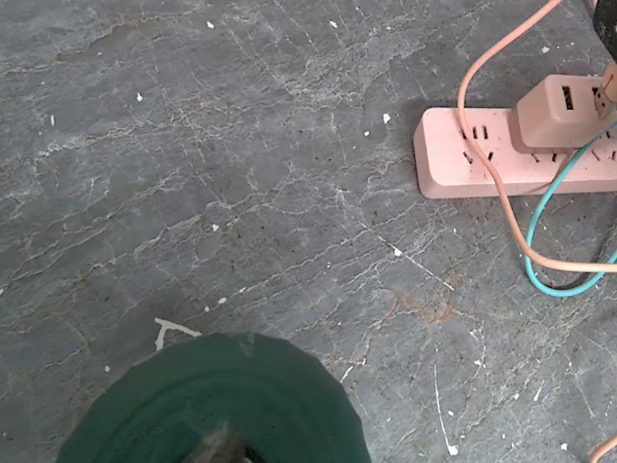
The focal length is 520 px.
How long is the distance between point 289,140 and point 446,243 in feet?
0.341

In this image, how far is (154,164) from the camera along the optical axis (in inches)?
11.44

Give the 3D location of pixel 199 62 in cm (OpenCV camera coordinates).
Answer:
(-5.8, -9.1, 31.1)

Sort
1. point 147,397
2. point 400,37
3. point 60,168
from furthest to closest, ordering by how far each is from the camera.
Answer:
point 400,37 > point 60,168 > point 147,397

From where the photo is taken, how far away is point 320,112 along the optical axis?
0.308 meters

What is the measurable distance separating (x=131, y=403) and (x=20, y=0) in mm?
254

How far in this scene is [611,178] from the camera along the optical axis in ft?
0.924

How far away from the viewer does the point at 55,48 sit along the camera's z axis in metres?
0.307

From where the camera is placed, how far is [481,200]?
298 mm

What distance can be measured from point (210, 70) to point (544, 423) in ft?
0.839

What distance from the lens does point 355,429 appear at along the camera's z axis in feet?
0.526

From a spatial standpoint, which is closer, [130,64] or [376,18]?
[130,64]

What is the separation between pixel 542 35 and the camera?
1.125 feet

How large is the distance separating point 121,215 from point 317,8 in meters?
0.163

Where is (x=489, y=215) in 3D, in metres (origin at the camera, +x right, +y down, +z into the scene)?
(0.107, -0.009, 0.295)

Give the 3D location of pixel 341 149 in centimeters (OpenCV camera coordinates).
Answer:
(2.1, -4.5, 30.1)

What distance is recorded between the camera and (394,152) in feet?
0.994

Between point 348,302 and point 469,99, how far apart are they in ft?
0.481

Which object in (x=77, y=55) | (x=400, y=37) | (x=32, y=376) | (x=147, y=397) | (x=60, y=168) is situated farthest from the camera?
(x=400, y=37)

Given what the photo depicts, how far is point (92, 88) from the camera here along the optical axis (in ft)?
0.989

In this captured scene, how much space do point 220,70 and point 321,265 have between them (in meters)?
0.121

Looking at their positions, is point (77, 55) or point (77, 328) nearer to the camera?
point (77, 328)

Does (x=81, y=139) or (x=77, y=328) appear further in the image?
(x=81, y=139)
